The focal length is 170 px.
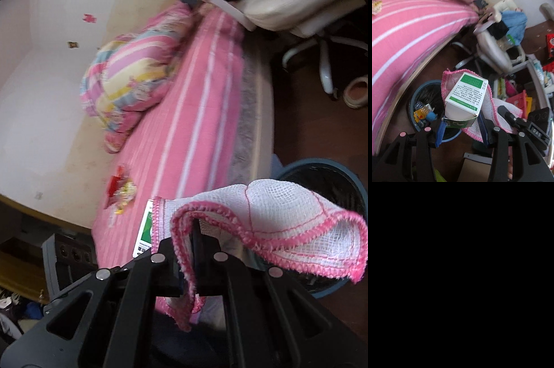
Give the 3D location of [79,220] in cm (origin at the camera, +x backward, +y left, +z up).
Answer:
(-176.6, 123.3, -43.7)

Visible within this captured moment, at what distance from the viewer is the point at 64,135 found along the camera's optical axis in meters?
1.691

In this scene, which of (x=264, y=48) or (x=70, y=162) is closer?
(x=264, y=48)

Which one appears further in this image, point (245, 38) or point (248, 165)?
point (245, 38)

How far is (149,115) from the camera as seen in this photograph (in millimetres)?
769

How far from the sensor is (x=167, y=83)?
60.4cm

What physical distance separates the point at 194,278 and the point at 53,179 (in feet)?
7.141

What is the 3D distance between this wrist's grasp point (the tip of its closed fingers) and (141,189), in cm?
36.1

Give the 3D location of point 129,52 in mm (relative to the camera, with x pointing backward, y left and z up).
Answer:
(-551, 232, 543)

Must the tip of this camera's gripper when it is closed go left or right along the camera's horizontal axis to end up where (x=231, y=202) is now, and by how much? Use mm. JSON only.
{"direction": "right", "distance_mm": 28}

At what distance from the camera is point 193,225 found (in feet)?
0.345

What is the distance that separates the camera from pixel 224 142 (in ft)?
1.371

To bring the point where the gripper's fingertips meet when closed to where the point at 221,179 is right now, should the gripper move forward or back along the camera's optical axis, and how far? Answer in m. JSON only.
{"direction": "forward", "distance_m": 0.274}

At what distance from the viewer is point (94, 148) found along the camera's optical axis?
6.224 ft

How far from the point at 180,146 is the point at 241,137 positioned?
0.578ft

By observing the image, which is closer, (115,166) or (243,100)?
(243,100)

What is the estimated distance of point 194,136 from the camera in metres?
0.418

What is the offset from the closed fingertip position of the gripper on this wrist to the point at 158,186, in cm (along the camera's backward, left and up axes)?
(-28.6, 6.4, 2.9)

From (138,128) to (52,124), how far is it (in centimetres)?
156.8

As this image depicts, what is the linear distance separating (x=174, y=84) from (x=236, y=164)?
1.223 feet

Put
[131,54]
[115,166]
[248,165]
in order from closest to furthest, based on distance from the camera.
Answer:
1. [248,165]
2. [131,54]
3. [115,166]

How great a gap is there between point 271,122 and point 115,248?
0.689 m

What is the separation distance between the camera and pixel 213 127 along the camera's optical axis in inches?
16.33

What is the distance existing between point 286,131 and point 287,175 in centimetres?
46.7

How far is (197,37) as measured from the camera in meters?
0.570

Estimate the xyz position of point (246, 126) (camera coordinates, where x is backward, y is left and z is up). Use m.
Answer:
(-0.477, -0.185, 0.171)

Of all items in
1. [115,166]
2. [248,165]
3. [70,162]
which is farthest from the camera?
[70,162]
